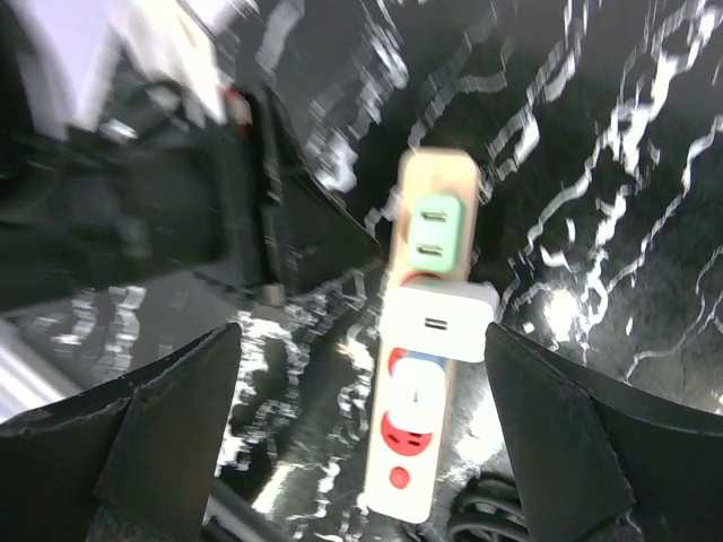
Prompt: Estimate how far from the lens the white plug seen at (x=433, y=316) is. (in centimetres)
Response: I'd estimate 22.3 centimetres.

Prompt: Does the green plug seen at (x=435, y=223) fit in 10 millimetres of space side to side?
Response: no

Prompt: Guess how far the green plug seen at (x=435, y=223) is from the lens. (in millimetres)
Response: The depth is 229 millimetres.

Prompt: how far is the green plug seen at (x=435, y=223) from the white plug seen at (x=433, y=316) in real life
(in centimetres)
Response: Roughly 4.8 centimetres in a straight line.

